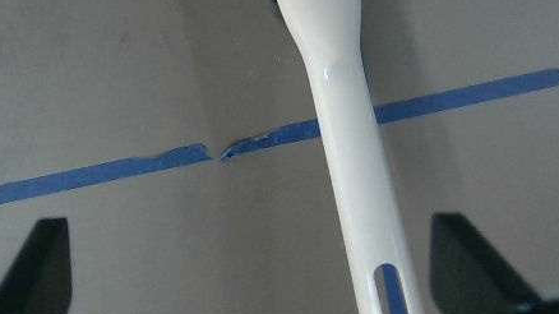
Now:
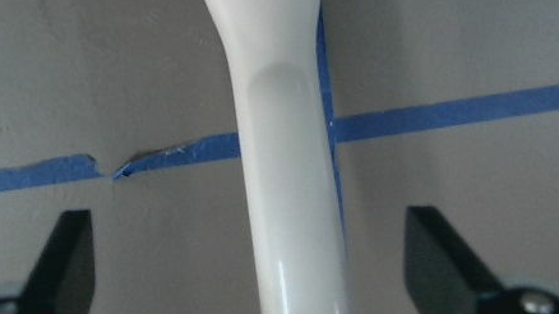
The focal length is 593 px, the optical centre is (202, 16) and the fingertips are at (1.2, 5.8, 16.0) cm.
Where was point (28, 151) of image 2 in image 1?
[159, 143]
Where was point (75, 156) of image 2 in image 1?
[193, 145]
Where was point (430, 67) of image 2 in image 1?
[438, 65]
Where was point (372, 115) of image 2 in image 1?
[399, 103]
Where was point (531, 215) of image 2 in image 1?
[524, 171]
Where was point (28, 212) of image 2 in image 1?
[160, 189]
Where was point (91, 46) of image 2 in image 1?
[200, 67]
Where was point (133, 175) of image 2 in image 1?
[233, 156]
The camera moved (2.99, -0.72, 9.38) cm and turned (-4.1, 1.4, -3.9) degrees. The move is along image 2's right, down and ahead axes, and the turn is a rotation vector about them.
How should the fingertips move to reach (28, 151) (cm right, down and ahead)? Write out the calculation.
Match in image 1: (159, 143)
Lens distortion: small
Without the rotation = (159, 143) rotated by (4.1, -1.4, 3.9) degrees = (138, 96)
Disparity in x = 138 - 28 = 110 px
Pixels from centre = 138 - 202 = -64 px
Depth = (focal length * move right - pixels from centre * move ahead) / disparity = (593 * 2.99 - (-64) * 9.38) / 110 = (1773.07 - (-600.32)) / 110 = 2373.39 / 110 = 21.6 cm
Right of the camera = (x - centre x) * depth / focal length = (28 - 202) * 21.6 / 593 = -6.3 cm
Down from the camera = (y - centre y) * depth / focal length = (151 - 16) * 21.6 / 593 = 4.9 cm
Offset = (right, down, depth) - fingertips = (-6.3, 4.9, 21.6) - (1.2, 5.8, 16.0) = (-7.5, -0.9, 5.6) cm
Is that point where the fingertips would close? no
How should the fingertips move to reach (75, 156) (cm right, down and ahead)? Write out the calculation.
Match in image 1: (193, 145)
Lens distortion: small
Without the rotation = (193, 145) rotated by (4.1, -1.4, 3.9) degrees = (171, 100)
Disparity in x = 171 - 75 = 96 px
Pixels from centre = 171 - 202 = -31 px
Depth = (focal length * move right - pixels from centre * move ahead) / disparity = (593 * 2.99 - (-31) * 9.38) / 96 = (1773.07 - (-290.78)) / 96 = 2063.85 / 96 = 21.5 cm
Right of the camera = (x - centre x) * depth / focal length = (75 - 202) * 21.5 / 593 = -4.6 cm
Down from the camera = (y - centre y) * depth / focal length = (156 - 16) * 21.5 / 593 = 5.1 cm
Offset = (right, down, depth) - fingertips = (-4.6, 5.1, 21.5) - (1.2, 5.8, 16.0) = (-5.8, -0.7, 5.5) cm
Is that point where the fingertips would close? no
